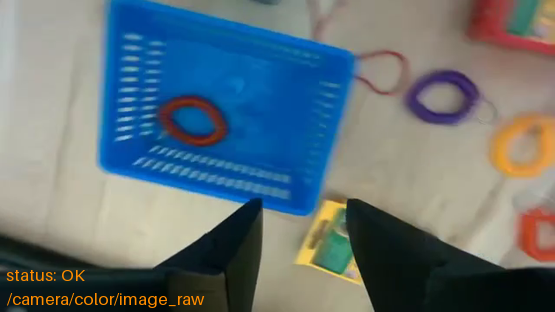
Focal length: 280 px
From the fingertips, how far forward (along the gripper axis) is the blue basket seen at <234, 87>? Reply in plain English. Approx. 14.1 centimetres.
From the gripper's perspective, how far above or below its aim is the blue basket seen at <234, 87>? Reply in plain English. Just 3.2 centimetres up.
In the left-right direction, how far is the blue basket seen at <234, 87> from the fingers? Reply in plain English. 4.8 centimetres to the left, approximately.
